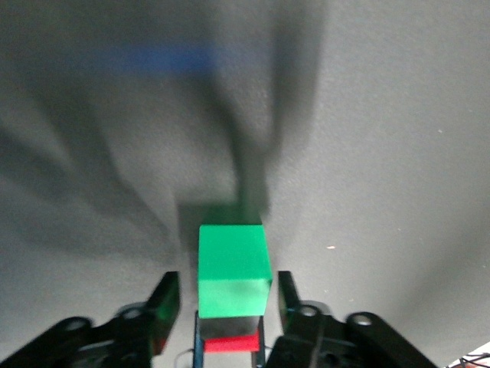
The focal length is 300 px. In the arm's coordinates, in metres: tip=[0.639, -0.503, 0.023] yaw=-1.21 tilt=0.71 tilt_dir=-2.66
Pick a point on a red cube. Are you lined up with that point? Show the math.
Red cube: pixel (230, 346)
Spot straight below the gripper: (228, 299)
Gap right in the picture ≈ -0.002 m
Gap up in the picture ≈ -0.028 m
Picture right, in the arm's axes = (cos(yaw), sin(yaw)) = (cos(-1.21), sin(-1.21)) = (0.353, -0.936)
Picture up, in the arm's axes = (-sin(yaw), cos(yaw)) = (0.936, 0.353)
Move = gap right * picture right + gap up * picture up = -0.002 * (0.353, -0.936) + (-0.028) * (0.936, 0.353) = (-0.027, -0.008) m
Goal = tip + move = (0.639, -0.503) + (-0.027, -0.008) = (0.612, -0.511) m
Distance to move = sqrt((-0.027)^2 + (-0.008)^2) = 0.028 m
Lined up (within 0.02 m)? 0.028 >= 0.02, so no
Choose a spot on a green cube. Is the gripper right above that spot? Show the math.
Green cube: pixel (233, 264)
Spot straight below the gripper: (228, 299)
Gap right in the picture ≈ 0.004 m
Gap up in the picture ≈ 0.037 m
Picture right, in the arm's axes = (cos(yaw), sin(yaw)) = (cos(-1.21), sin(-1.21)) = (0.353, -0.936)
Picture up, in the arm's axes = (-sin(yaw), cos(yaw)) = (0.936, 0.353)
Move = gap right * picture right + gap up * picture up = 0.004 * (0.353, -0.936) + 0.037 * (0.936, 0.353) = (0.036, 0.009) m
Goal = tip + move = (0.639, -0.503) + (0.036, 0.009) = (0.675, -0.494) m
Distance to move = sqrt(0.036^2 + 0.009^2) = 0.037 m
Lined up (within 0.02 m)? 0.037 >= 0.02, so no
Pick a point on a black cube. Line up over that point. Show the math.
Black cube: pixel (230, 328)
Spot straight below the gripper: (228, 299)
Gap right in the picture ≈ -0.001 m
Gap up in the picture ≈ -0.012 m
Picture right, in the arm's axes = (cos(yaw), sin(yaw)) = (cos(-1.21), sin(-1.21)) = (0.353, -0.936)
Picture up, in the arm's axes = (-sin(yaw), cos(yaw)) = (0.936, 0.353)
Move = gap right * picture right + gap up * picture up = -0.001 * (0.353, -0.936) + (-0.012) * (0.936, 0.353) = (-0.012, -0.003) m
Goal = tip + move = (0.639, -0.503) + (-0.012, -0.003) = (0.627, -0.506) m
Distance to move = sqrt((-0.012)^2 + (-0.003)^2) = 0.012 m
Lined up before moving (within 0.02 m)? 0.012 < 0.02, so yes
